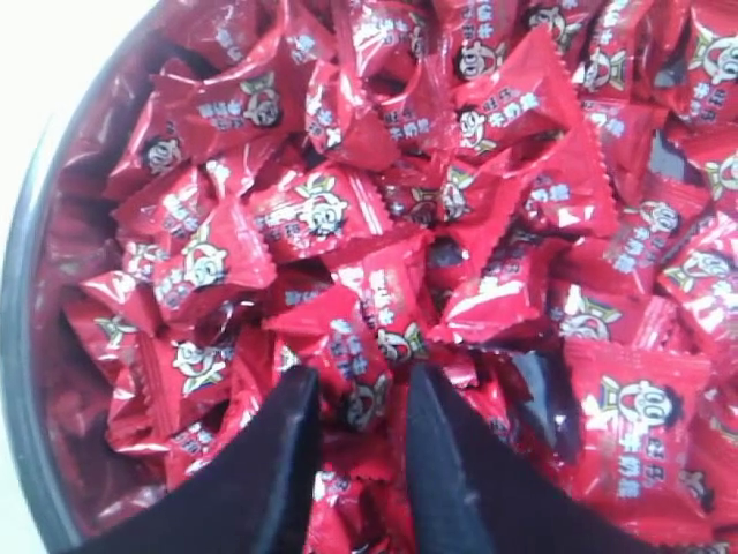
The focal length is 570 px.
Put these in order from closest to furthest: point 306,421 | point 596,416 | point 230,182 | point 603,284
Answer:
point 306,421
point 596,416
point 603,284
point 230,182

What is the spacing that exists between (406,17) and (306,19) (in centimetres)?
3.1

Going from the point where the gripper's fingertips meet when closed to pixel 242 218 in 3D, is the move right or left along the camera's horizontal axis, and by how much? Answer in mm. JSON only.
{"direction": "left", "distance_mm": 31}

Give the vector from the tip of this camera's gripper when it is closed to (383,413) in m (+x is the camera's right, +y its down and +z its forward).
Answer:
(0.004, 0.007, 0.017)

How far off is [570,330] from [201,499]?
10.0 cm

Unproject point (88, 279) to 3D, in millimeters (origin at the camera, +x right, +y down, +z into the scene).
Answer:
(-84, 8, 171)

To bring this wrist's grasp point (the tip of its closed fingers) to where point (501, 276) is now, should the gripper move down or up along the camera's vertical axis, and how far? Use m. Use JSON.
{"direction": "up", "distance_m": 0.026}

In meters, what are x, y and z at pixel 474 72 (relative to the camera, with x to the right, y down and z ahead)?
(0.032, -0.054, 0.171)

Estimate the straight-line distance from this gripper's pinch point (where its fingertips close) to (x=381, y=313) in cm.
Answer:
2.7

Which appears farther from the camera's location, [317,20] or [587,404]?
[317,20]

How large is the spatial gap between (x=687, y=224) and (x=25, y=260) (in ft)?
0.592

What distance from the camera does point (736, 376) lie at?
0.437 feet

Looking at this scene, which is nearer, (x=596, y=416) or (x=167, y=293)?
(x=596, y=416)

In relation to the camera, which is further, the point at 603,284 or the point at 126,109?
the point at 126,109

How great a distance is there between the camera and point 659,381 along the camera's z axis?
126 millimetres

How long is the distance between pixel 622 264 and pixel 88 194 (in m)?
0.157

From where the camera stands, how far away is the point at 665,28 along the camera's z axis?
0.158m

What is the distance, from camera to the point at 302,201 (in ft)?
0.496

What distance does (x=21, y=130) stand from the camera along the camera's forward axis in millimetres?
217

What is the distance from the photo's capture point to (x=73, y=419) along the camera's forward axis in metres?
0.161

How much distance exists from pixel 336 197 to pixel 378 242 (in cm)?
1.7

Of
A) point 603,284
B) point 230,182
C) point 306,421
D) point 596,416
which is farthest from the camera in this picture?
point 230,182

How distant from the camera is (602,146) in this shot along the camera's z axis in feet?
0.493

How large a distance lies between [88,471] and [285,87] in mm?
119

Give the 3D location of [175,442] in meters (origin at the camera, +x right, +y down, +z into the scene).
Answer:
(-0.053, 0.052, 0.158)

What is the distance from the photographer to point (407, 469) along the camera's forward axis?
11.5 centimetres

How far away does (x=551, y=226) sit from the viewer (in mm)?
150
